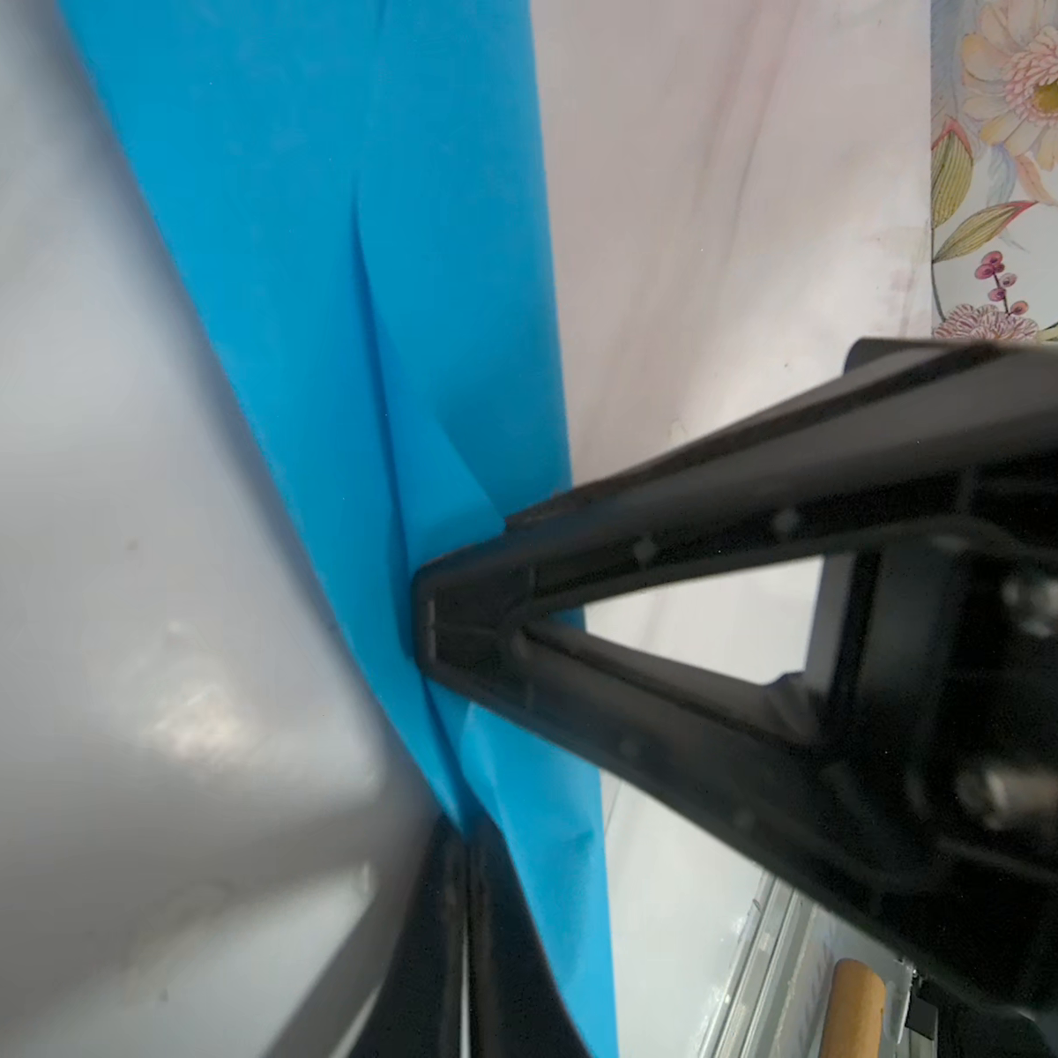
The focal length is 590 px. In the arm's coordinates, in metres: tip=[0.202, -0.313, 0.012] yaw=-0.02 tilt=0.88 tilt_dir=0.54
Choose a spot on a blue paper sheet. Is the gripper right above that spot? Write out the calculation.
Blue paper sheet: pixel (332, 130)
Spot straight below the gripper: (444, 846)
Error right in the picture ≈ -0.026 m
Error up in the picture ≈ 0.094 m
Picture right, in the arm's axes = (cos(yaw), sin(yaw)) = (cos(-0.02), sin(-0.02)) = (1.000, -0.020)
Picture up, in the arm's axes = (-sin(yaw), cos(yaw)) = (0.020, 1.000)
Move = error right × picture right + error up × picture up = -0.026 × (1.000, -0.020) + 0.094 × (0.020, 1.000) = (-0.024, 0.095) m
Goal = tip + move = (0.202, -0.313) + (-0.024, 0.095) = (0.178, -0.218) m
Distance to move = √((-0.024)² + 0.095²) = 0.098 m
Lined up (within 0.02 m)? 0.098 ≥ 0.02, so no
